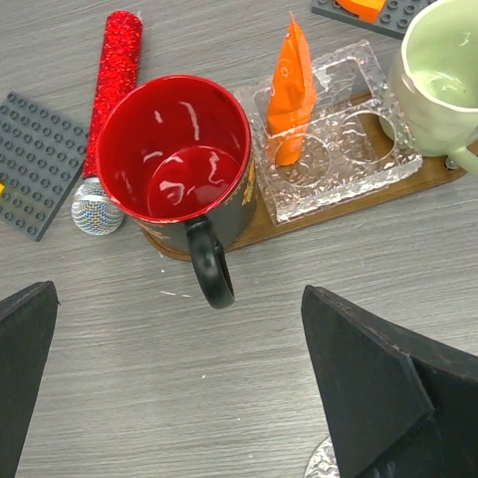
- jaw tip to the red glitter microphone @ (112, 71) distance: 34.0 cm
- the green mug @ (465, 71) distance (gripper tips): 33.5 cm
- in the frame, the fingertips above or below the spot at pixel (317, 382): above
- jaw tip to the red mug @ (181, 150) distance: 25.1 cm
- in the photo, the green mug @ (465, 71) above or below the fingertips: above
